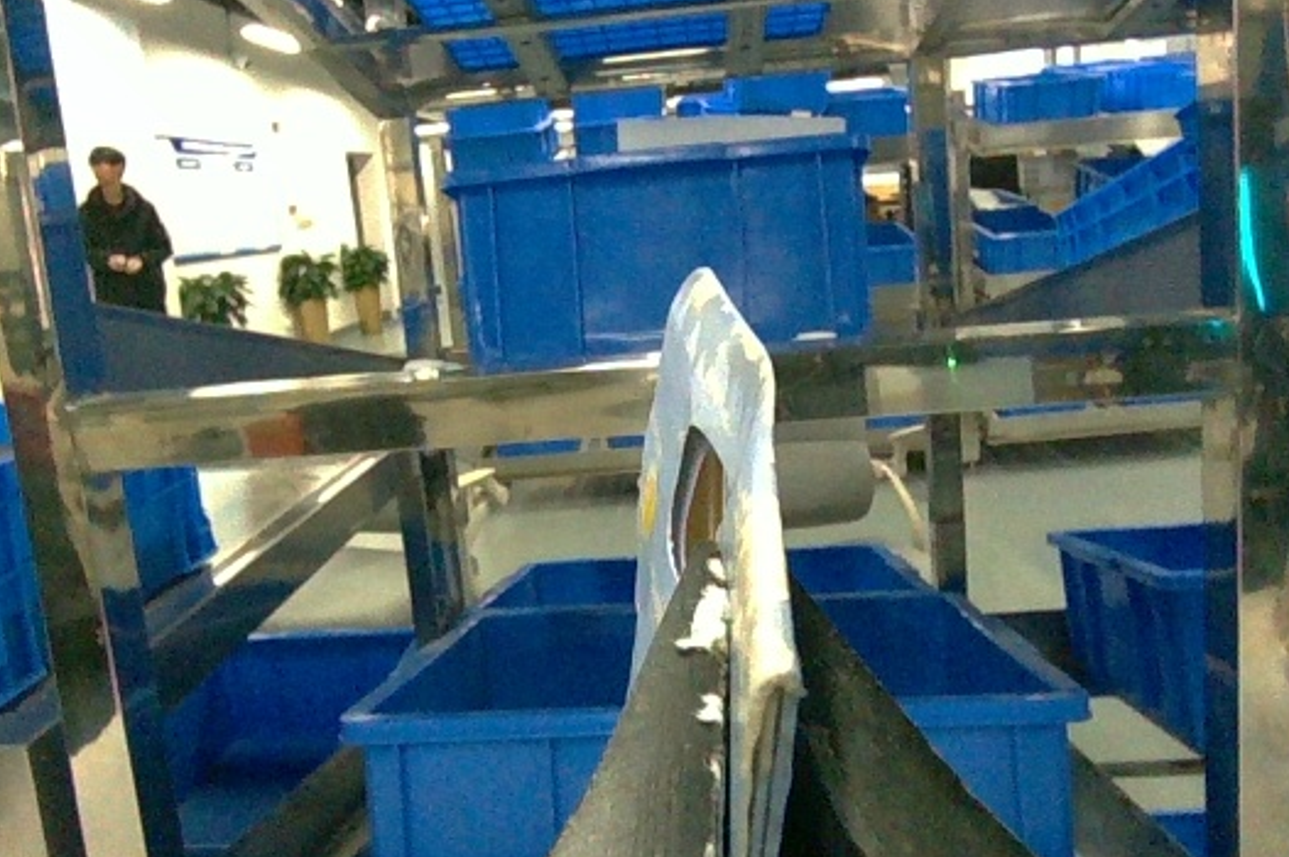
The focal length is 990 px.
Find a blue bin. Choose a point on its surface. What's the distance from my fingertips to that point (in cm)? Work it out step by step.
Where the fingertips would meet: at (724, 579), depth ≈ 10.0 cm
Blue bin: at (579, 248), depth ≈ 81.6 cm
Forward = object depth − fingertip depth = 81.6 − 10.0 = 71.6 cm
Right of the fingertips ≈ -5.7 cm
Down from the fingertips ≈ -11.2 cm
Distance = √(forward² + right² + down²) = √(71.6² + (-5.7)² + (-11.2)²) = 72.7 cm
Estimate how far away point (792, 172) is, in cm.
79.9
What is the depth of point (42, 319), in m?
0.54
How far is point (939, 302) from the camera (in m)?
1.18
